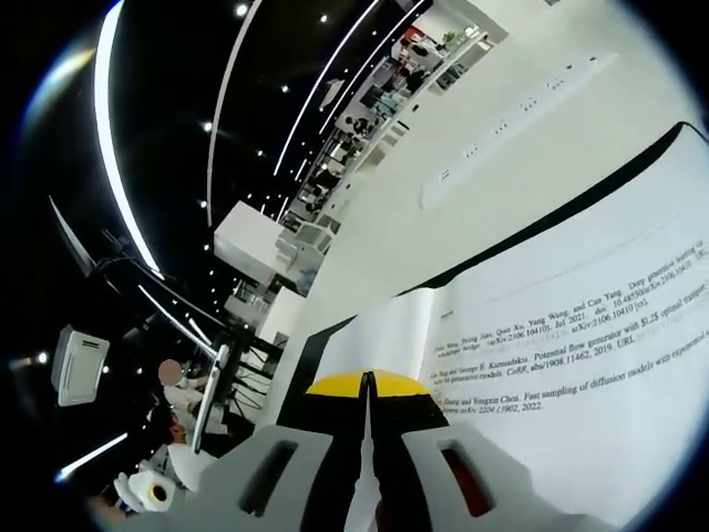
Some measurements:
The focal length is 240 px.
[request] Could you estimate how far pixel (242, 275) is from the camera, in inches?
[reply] 177.4 inches
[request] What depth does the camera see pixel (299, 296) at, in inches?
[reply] 77.3 inches
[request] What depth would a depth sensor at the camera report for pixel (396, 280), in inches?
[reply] 8.3 inches
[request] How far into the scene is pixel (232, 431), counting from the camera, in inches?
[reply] 47.6 inches
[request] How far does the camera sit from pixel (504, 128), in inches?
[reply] 6.4 inches
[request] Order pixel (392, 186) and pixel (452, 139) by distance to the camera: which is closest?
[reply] Pixel (452, 139)
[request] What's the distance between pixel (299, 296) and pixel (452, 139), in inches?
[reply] 73.5 inches
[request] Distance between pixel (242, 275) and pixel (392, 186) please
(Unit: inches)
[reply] 191.7 inches
